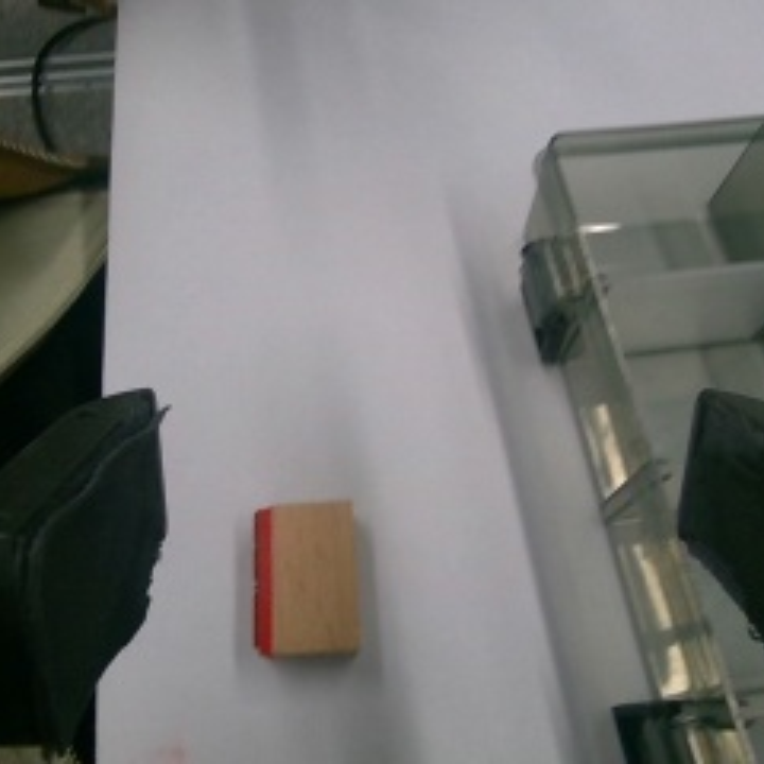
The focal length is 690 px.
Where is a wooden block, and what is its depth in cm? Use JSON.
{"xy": [307, 619], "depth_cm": 16.0}
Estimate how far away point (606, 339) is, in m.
0.164
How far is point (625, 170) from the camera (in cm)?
20.2
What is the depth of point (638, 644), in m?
0.171
